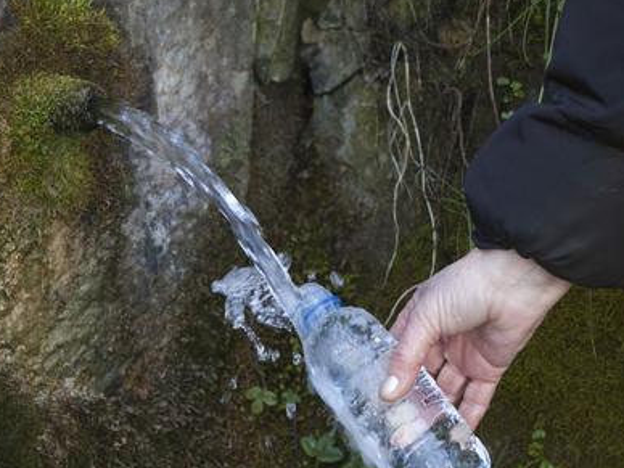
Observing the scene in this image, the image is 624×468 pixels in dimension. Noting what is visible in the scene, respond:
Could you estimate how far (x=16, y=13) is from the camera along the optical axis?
94.3 inches

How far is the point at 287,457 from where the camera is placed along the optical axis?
8.75ft

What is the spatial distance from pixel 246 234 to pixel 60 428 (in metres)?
0.58

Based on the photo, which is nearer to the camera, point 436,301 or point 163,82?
point 436,301

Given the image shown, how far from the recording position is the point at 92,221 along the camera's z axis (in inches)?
98.2

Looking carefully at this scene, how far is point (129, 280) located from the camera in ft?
8.40

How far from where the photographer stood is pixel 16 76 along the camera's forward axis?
7.88 feet

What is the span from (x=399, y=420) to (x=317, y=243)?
574mm

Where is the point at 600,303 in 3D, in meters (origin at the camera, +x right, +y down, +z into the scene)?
(0.65, 0.16, 2.65)

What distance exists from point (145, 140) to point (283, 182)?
389mm

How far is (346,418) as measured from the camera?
2.51 m

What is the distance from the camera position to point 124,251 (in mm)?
2545

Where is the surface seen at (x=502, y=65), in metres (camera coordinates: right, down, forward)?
(0.44, -0.39, 2.69)

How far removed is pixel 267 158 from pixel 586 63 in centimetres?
95

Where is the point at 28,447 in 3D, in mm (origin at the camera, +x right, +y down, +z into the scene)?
(-592, 446, 2438)

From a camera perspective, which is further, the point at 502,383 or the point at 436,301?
the point at 502,383

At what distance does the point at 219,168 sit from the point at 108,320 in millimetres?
420

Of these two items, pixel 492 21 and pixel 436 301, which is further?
pixel 492 21

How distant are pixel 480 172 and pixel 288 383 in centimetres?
85

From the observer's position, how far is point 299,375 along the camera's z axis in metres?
2.69

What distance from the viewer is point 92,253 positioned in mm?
2507
